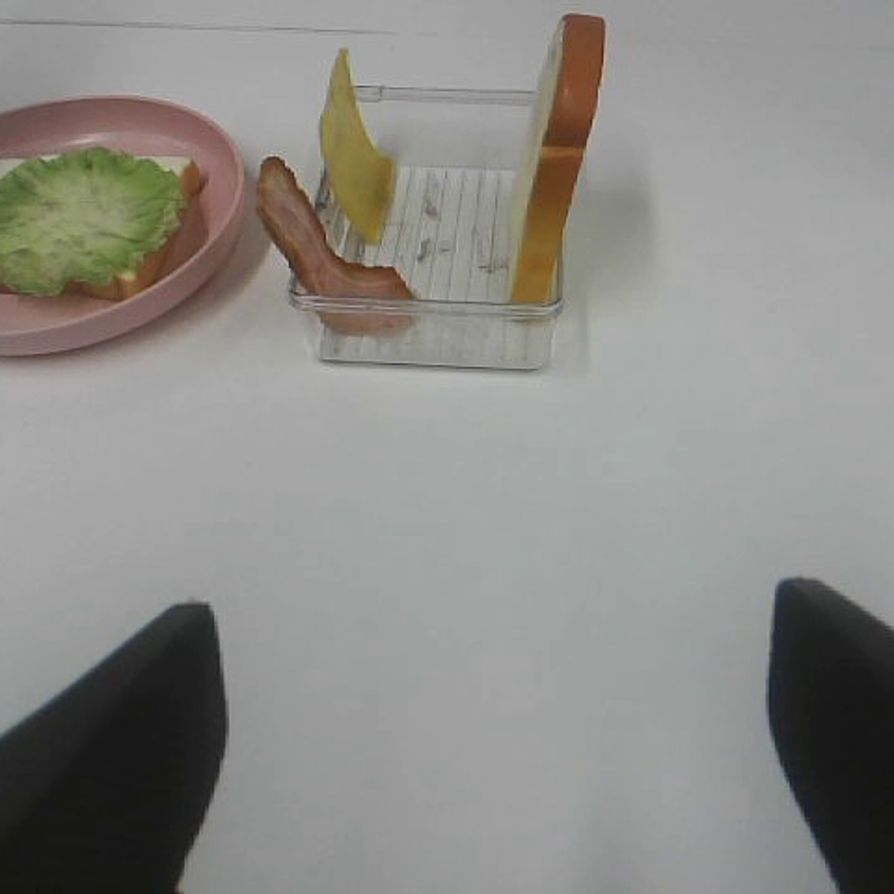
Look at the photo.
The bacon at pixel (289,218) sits 35.2 centimeters from the gripper's fingertips.
